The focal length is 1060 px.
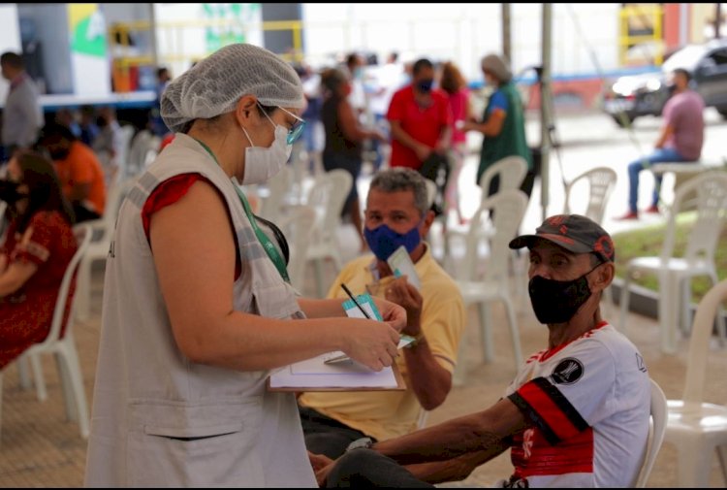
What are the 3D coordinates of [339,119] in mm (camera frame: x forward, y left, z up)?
(9500, 213, 1120)

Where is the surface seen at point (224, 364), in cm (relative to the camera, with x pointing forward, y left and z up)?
(181, 24, -20)

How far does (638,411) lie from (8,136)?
10064mm

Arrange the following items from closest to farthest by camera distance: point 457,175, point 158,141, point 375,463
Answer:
point 375,463
point 457,175
point 158,141

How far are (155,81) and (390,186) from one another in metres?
13.1

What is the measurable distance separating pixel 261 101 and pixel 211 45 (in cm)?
1874

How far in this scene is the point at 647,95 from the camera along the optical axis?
57.5ft

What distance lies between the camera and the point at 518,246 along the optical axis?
2646mm

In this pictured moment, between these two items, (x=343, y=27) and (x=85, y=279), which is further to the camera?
(x=343, y=27)

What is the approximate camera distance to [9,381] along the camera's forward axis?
20.2 feet

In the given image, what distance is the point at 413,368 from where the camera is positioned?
2.96m

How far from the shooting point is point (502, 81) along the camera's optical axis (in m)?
8.16

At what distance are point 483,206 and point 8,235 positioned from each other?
103 inches

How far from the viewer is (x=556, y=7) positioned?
2002 centimetres

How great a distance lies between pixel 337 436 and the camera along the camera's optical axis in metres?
3.01

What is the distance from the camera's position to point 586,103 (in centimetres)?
2181

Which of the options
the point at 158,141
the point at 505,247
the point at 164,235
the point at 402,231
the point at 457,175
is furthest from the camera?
the point at 158,141

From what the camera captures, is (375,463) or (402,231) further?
(402,231)

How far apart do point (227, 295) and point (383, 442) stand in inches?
36.1

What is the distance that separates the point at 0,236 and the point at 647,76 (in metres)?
11.7

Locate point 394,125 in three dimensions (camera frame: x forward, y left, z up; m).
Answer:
(8.32, -0.24, 0.94)

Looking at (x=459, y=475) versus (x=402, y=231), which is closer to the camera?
(x=459, y=475)

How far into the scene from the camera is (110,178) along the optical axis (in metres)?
13.0
